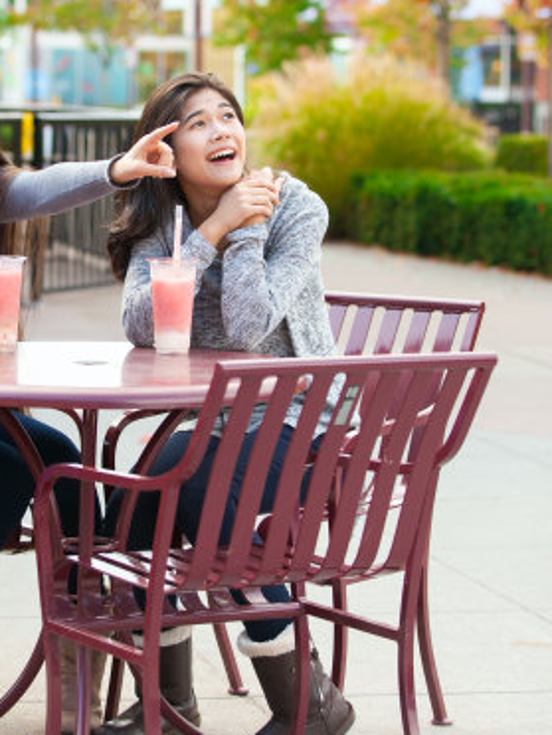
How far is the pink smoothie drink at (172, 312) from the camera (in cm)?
408.6
